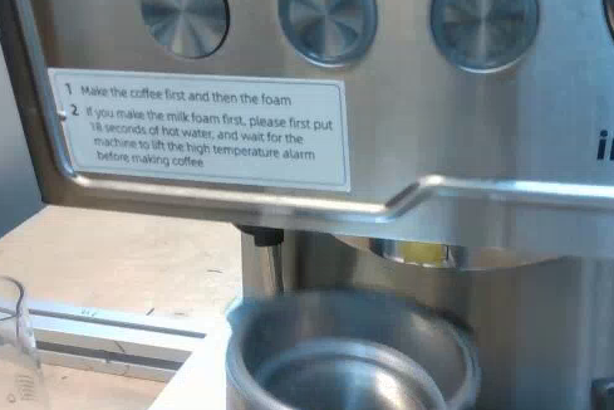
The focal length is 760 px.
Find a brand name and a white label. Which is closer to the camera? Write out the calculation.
Brand name: pixel (613, 147), depth ≈ 14.9 cm
White label: pixel (216, 128), depth ≈ 17.0 cm
Depths: 14.9 < 17.0
Answer: brand name
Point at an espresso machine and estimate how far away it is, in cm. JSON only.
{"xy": [495, 146], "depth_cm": 15.5}
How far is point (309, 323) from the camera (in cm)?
20.9
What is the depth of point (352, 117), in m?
0.160
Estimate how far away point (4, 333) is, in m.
0.368
